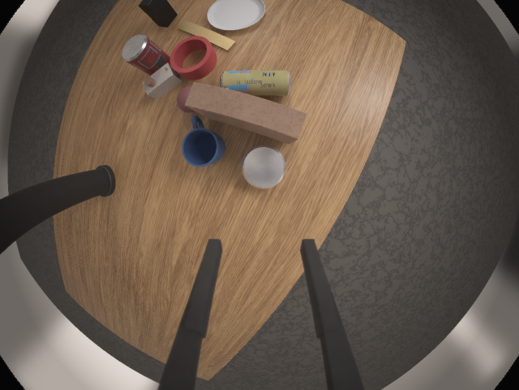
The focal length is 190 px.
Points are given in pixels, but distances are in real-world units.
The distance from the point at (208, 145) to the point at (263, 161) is 127 mm.
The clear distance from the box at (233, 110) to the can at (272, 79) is 11 mm.
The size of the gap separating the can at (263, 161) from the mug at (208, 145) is 43 mm.
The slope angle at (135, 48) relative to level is 1°.
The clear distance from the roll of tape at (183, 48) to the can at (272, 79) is 41 mm.
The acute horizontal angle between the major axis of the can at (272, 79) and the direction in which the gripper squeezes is 1°.
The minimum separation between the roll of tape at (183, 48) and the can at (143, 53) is 19 mm.
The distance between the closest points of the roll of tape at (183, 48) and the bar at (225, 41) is 10 mm.
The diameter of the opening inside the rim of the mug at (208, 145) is 64 mm.
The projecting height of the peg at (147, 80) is 19 mm.
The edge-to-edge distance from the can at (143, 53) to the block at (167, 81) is 8 mm.
